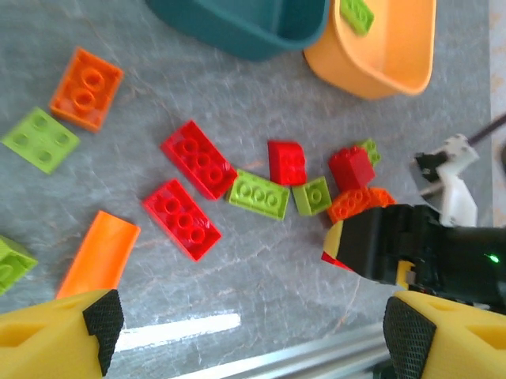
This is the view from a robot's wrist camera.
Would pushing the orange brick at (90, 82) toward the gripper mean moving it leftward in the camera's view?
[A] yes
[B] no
B
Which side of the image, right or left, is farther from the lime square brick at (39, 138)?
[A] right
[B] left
A
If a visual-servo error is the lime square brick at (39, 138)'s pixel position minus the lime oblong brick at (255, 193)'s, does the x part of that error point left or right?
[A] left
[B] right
A
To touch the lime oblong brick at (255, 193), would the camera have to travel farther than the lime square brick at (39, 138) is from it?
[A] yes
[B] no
A
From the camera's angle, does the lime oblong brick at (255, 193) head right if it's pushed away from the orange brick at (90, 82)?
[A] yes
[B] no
A
